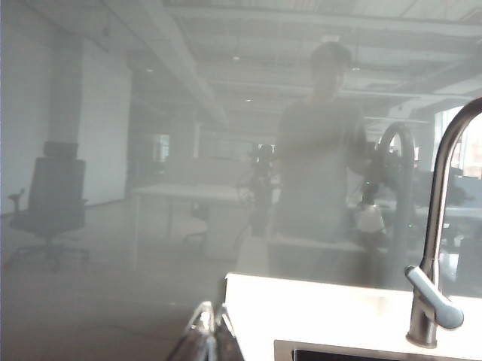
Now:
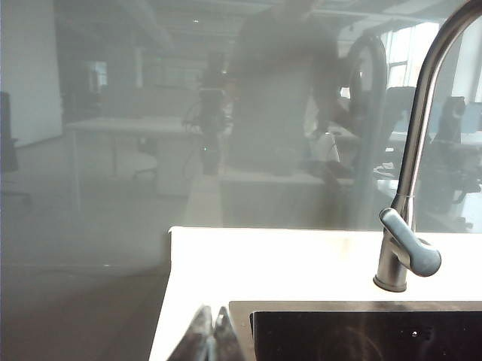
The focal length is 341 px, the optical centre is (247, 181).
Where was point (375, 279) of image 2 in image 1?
[407, 336]
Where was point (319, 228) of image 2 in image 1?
[356, 286]
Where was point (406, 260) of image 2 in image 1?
[431, 315]
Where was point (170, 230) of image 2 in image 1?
[226, 277]
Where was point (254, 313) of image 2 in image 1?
[295, 351]
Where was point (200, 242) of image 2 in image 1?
[251, 289]
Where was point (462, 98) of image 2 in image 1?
out of view
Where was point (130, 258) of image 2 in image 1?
[193, 299]
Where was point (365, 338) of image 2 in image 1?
out of view
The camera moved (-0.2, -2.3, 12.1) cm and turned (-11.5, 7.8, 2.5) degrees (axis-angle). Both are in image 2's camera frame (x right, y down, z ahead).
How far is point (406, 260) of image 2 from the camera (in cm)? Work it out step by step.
Same point in image 1: (431, 315)
Lens distortion: small
With the camera's turn undone = (431, 315) rotated by (11.5, -7.8, -2.5) degrees = (371, 229)
Disparity in x = 371 - 406 = -35 px
Pixels from centre = 371 - 247 = 124 px
Depth = (focal length * move right - pixels from centre * move ahead) / disparity = (341 * (-0.2) - 124 * 12.1) / (-35) = (-68.2 - 1500.4) / (-35) = -1568.6 / (-35) = 44.8 cm
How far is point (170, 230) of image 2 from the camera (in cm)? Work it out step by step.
Same point in image 1: (226, 277)
Lens distortion: small
With the camera's turn undone = (226, 277) rotated by (11.5, -7.8, -2.5) degrees = (183, 209)
Disparity in y = 209 - 230 = -21 px
Pixels from centre = 209 - 181 = 28 px
Depth = (focal length * move down - pixels from centre * move ahead) / disparity = (341 * (-2.3) - 28 * 12.1) / (-21) = (-784.3 - 338.8) / (-21) = -1123.1 / (-21) = 53.5 cm
